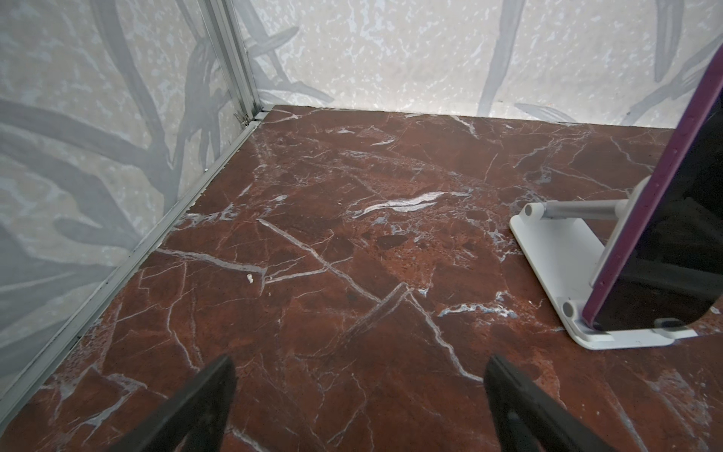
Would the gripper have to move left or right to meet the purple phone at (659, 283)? Right
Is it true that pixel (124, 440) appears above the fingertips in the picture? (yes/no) No
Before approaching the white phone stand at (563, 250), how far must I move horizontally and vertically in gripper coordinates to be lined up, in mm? 166 millimeters right; 21 millimeters down
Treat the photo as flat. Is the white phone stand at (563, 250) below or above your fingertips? Above
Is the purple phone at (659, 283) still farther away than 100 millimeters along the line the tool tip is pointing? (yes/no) No
